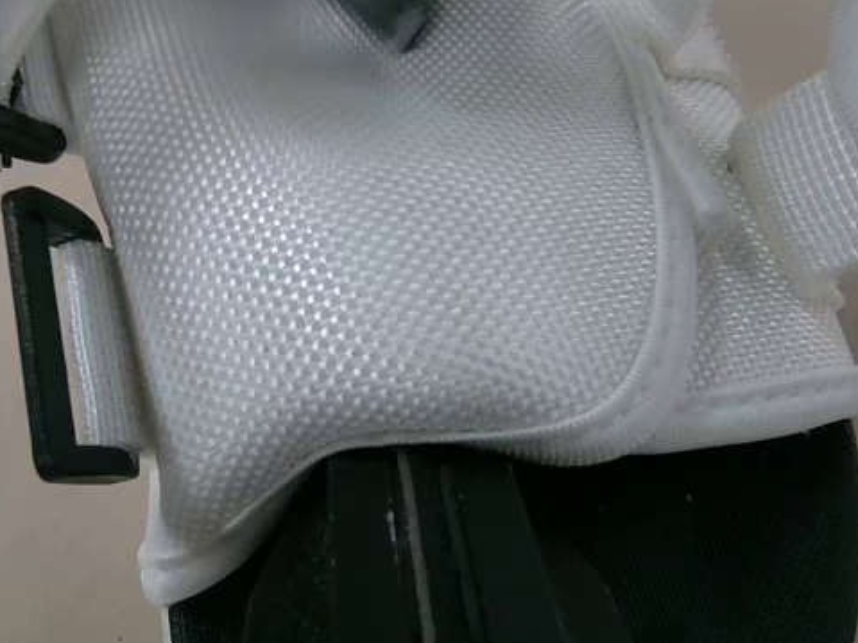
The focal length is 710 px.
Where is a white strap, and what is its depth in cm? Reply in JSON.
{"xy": [819, 208], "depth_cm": 8.5}
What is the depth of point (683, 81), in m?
0.099
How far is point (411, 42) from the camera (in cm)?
8.9
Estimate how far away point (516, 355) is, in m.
0.068
